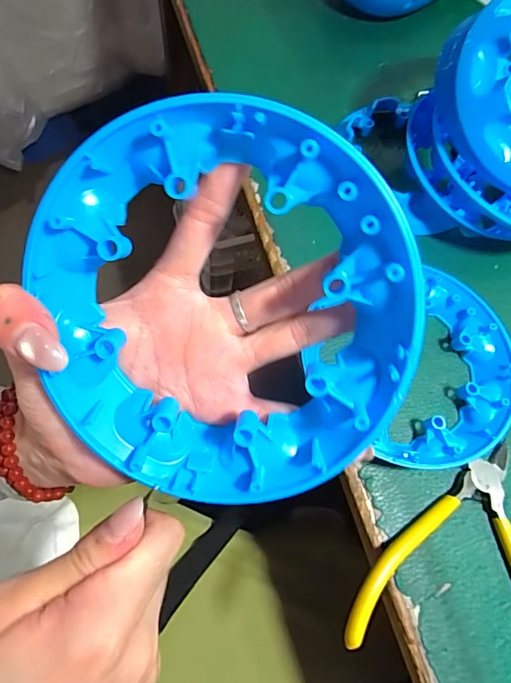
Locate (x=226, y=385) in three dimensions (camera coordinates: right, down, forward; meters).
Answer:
(-0.013, 0.017, 0.185)

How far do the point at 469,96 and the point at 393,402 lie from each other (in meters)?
0.221

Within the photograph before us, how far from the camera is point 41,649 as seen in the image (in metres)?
0.140

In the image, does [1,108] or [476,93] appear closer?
[476,93]

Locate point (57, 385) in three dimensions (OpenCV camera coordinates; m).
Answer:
(-0.072, 0.015, 0.158)

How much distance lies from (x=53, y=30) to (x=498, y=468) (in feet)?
3.965

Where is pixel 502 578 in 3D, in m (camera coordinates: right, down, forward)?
(0.141, 0.135, 0.281)

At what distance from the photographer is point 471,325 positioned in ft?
1.045

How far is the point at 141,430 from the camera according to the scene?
0.174m

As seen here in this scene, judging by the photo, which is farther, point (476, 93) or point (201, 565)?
point (201, 565)

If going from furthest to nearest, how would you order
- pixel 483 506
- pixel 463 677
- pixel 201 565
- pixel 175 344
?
1. pixel 201 565
2. pixel 483 506
3. pixel 463 677
4. pixel 175 344

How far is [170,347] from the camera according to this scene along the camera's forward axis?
0.587 feet

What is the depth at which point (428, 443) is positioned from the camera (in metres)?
0.289

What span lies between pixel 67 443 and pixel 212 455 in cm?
5.7

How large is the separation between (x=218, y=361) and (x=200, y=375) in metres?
0.010

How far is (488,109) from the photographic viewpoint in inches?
10.36

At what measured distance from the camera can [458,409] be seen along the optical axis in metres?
0.311

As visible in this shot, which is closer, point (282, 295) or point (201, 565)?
point (282, 295)

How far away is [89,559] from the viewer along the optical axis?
0.521 feet

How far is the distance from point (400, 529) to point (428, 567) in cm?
2.4

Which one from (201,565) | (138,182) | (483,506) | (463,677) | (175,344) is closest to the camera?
(138,182)

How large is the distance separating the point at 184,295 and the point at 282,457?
73mm

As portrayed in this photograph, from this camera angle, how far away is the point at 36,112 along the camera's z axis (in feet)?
3.607
